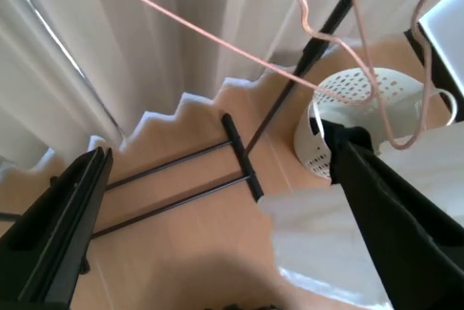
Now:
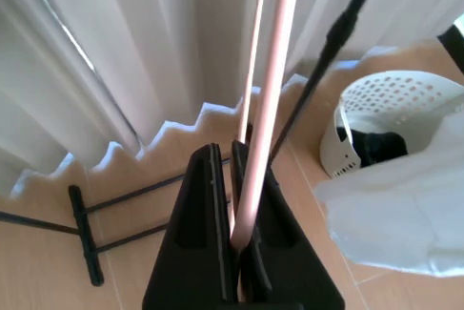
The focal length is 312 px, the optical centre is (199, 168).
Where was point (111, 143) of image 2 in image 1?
[93, 137]
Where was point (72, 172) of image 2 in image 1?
[54, 165]
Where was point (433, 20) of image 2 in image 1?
[398, 16]
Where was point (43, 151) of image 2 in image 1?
[22, 144]
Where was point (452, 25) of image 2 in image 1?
[416, 22]
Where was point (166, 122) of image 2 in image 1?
[146, 113]
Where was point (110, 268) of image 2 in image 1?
[94, 257]
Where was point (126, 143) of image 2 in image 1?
[109, 136]
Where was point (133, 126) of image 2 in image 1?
[116, 120]
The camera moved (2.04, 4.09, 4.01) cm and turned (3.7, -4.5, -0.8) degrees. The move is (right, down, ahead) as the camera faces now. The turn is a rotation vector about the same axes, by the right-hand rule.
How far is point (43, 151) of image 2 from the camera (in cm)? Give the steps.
Same point in image 1: (22, 144)
Lens distortion: small
Corrected for the turn = (22, 144) rotated by (-3.7, 4.5, 0.8) degrees = (54, 163)
Disparity in y = 163 − 151 = 12 px
Pixels from centre = 163 − 168 = -5 px
Depth = (focal length × move down − pixels from centre × move ahead) / disparity = (312 × 4.09 − (-5) × 4.01) / 12 = (1276.08 − (-20.05)) / 12 = 1296.13 / 12 = 108.0 cm
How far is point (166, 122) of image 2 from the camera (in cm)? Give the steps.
Same point in image 1: (146, 113)
Lens distortion: small
Corrected for the turn = (146, 113) rotated by (-3.7, 4.5, 0.8) degrees = (172, 133)
Disparity in y = 133 − 122 = 11 px
Pixels from centre = 133 − 168 = -35 px
Depth = (focal length × move down − pixels from centre × move ahead) / disparity = (312 × 4.09 − (-35) × 4.01) / 11 = (1276.08 − (-140.35)) / 11 = 1416.43 / 11 = 128.8 cm
